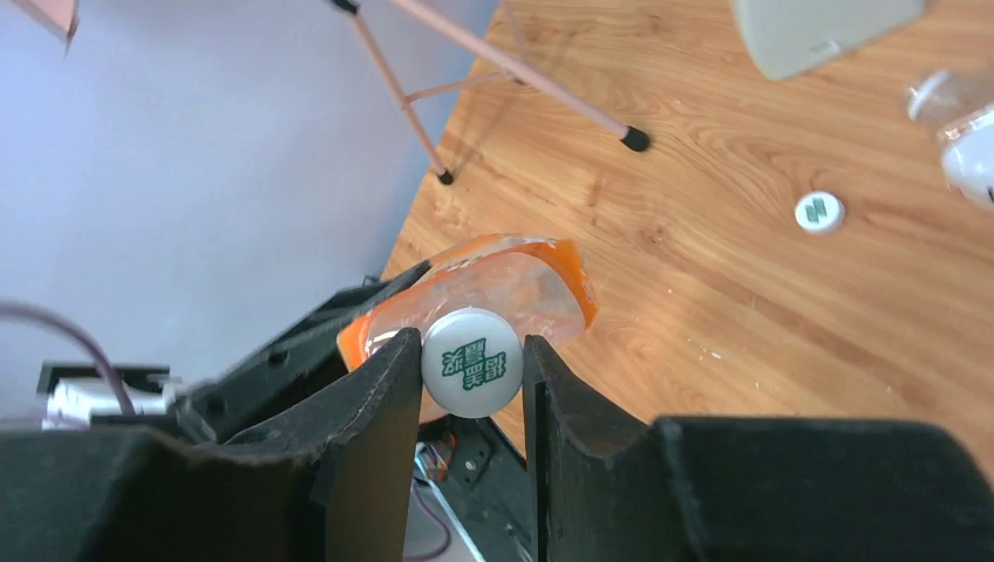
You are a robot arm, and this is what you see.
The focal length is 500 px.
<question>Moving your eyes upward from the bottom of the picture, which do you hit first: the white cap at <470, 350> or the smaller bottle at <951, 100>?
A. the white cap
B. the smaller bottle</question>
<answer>A</answer>
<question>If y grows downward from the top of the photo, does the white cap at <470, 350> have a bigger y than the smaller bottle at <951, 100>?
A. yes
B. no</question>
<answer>A</answer>
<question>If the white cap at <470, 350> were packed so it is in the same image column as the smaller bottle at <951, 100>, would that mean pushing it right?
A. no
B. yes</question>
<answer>B</answer>
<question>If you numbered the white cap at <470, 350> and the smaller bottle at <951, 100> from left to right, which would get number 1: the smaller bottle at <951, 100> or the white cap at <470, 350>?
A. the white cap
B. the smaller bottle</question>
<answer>A</answer>
